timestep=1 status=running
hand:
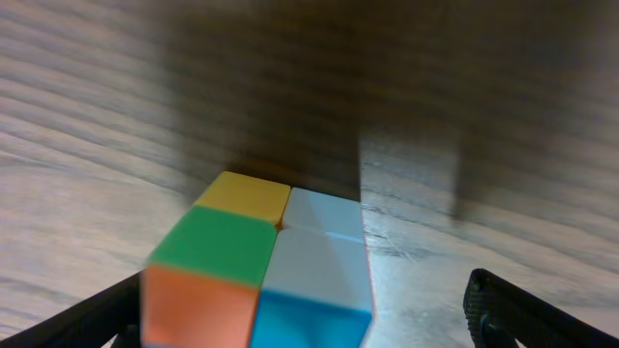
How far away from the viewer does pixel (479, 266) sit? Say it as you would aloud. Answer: one hundred seventeen millimetres
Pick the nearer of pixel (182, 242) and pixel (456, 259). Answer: pixel (182, 242)
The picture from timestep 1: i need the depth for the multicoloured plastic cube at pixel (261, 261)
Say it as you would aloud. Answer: seventy-three millimetres
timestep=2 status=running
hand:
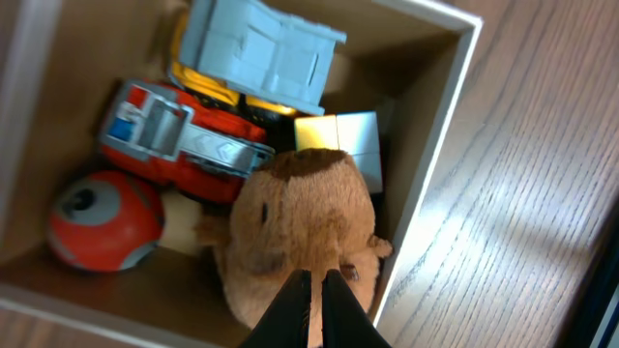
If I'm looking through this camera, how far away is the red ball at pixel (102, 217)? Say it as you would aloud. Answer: one hundred sixty-eight millimetres
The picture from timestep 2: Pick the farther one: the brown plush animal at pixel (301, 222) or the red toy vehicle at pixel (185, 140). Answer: the red toy vehicle
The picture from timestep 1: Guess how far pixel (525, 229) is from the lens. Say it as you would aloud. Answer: one hundred ten millimetres
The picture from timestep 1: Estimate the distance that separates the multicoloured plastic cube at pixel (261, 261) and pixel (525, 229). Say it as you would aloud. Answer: ninety-four millimetres
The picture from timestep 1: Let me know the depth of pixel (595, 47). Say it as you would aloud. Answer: eighty-seven millimetres
